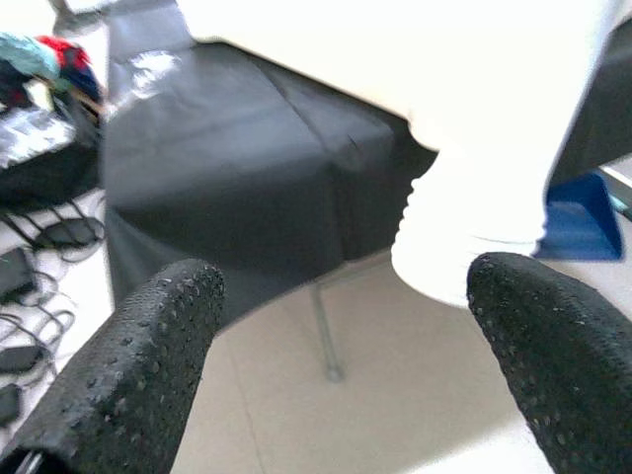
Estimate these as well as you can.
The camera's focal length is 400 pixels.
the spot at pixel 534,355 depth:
0.075 meters
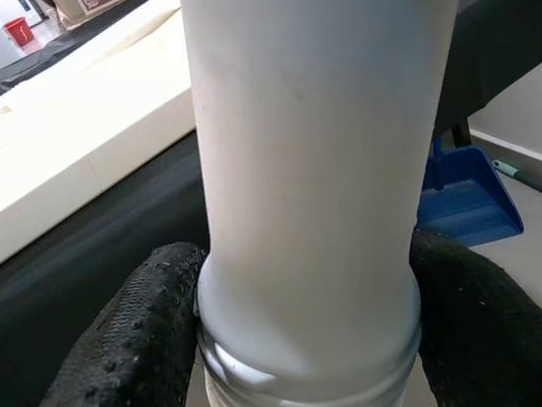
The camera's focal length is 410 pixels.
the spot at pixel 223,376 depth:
0.074 meters
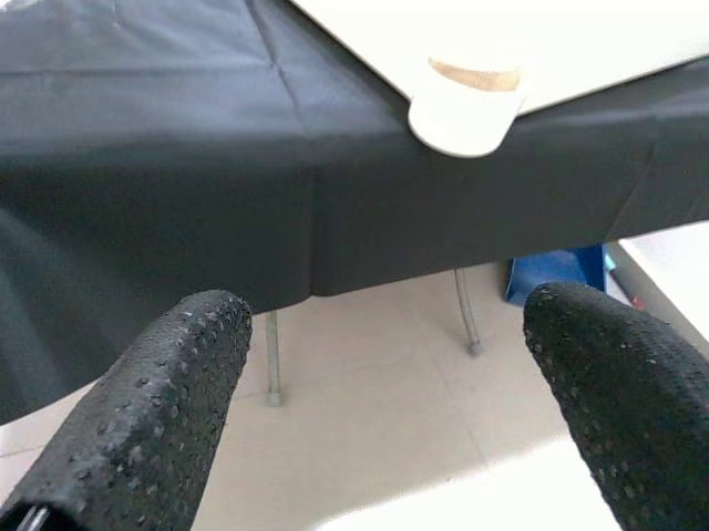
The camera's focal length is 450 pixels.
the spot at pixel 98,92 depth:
0.220 meters
